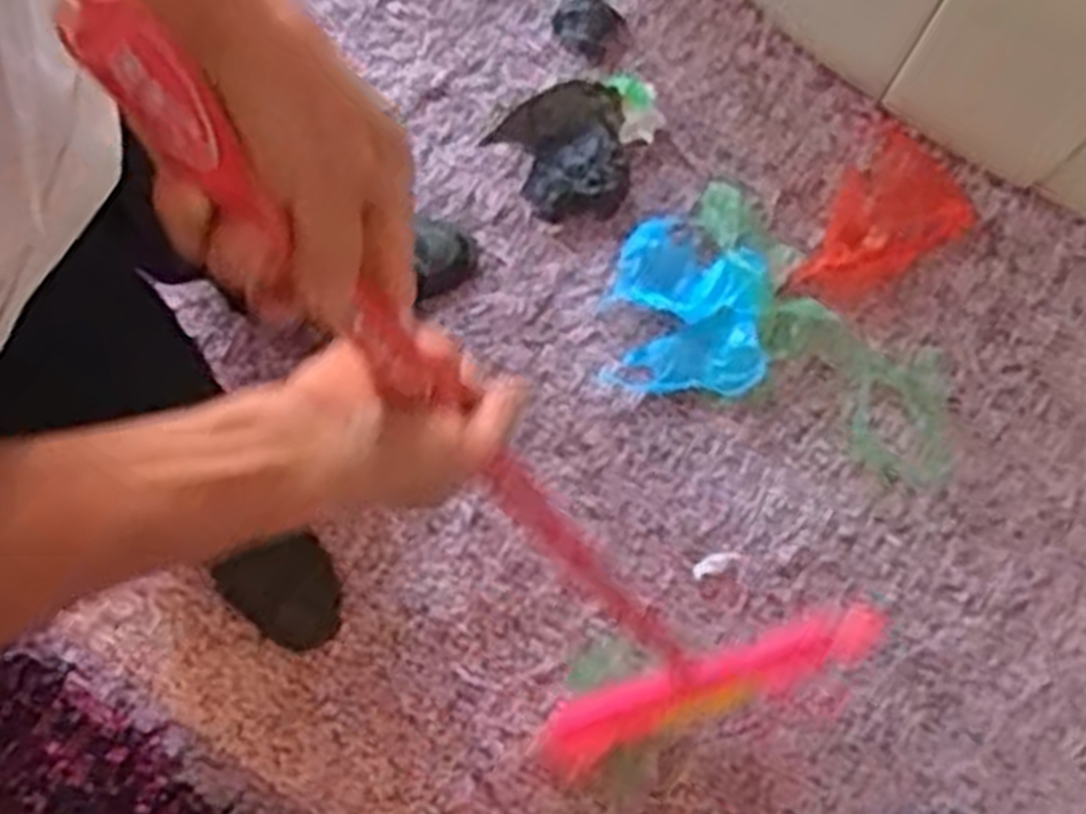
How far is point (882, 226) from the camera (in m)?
1.256
